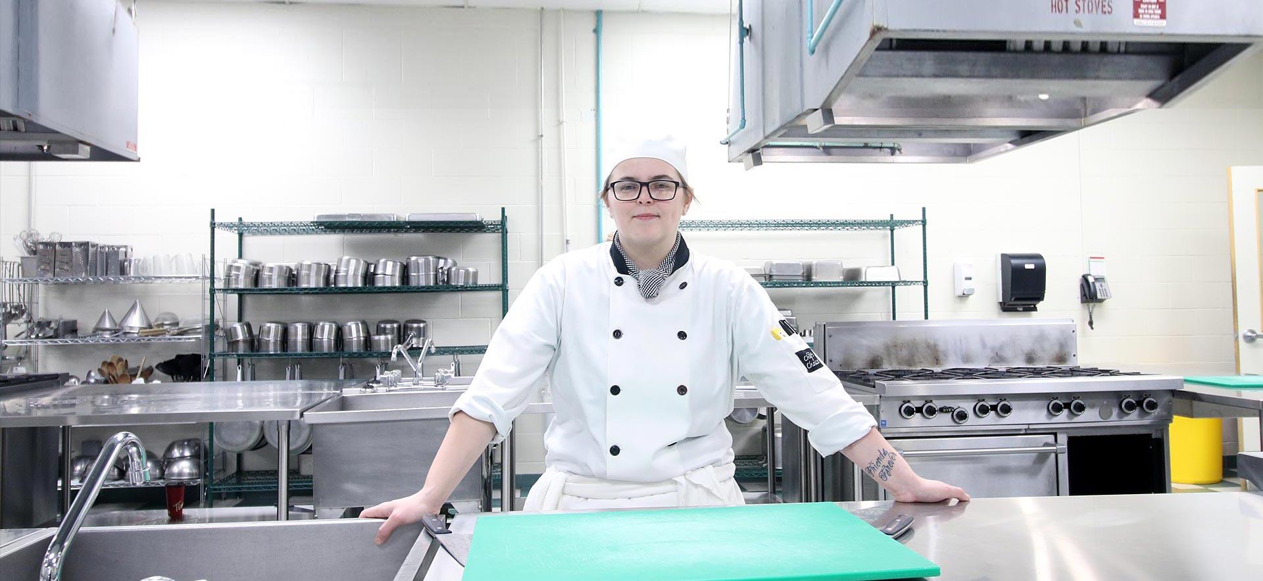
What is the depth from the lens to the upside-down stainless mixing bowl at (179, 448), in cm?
441.4
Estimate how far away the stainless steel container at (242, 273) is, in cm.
439.8
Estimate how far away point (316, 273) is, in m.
4.457
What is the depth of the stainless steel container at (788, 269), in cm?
463.3
